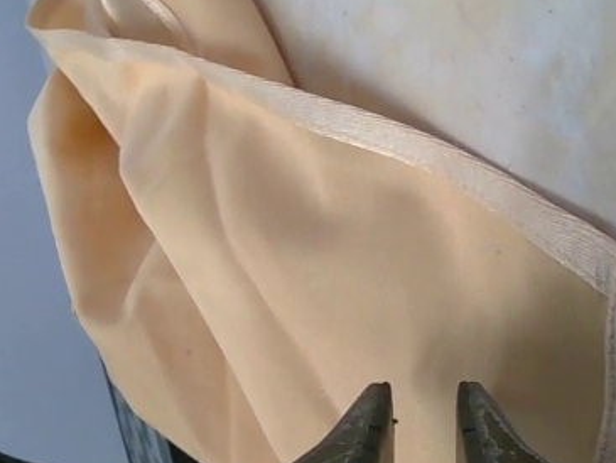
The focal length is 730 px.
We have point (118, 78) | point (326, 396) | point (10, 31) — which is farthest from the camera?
point (10, 31)

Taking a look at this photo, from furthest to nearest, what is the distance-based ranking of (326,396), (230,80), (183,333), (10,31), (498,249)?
(10,31) > (183,333) > (230,80) > (326,396) > (498,249)

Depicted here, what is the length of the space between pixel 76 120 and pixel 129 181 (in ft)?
0.42

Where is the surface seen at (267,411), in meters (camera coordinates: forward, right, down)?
(0.189, -0.010, 0.046)

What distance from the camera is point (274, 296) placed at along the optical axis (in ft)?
0.59

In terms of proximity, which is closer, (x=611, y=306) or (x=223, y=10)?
(x=611, y=306)

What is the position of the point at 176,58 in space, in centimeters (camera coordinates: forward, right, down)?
(22.8, -3.7, -5.0)

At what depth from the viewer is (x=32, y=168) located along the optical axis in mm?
822

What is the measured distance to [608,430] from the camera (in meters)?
0.11

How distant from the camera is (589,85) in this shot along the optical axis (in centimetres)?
10.7

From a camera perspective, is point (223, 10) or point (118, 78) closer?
point (223, 10)

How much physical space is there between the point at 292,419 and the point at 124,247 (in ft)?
0.44

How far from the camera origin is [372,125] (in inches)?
6.34

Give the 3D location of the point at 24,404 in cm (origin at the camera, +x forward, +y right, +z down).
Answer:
(82.3, -29.5, 18.5)

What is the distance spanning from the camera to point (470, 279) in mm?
143

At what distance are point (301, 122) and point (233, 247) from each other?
0.04 m

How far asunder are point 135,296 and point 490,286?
0.15 m

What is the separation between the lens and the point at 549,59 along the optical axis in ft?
0.38

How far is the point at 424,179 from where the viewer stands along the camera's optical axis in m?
0.15

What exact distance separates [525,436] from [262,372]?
7.7cm

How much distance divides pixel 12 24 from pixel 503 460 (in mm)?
819

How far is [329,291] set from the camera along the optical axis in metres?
0.17

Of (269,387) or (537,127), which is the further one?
(269,387)
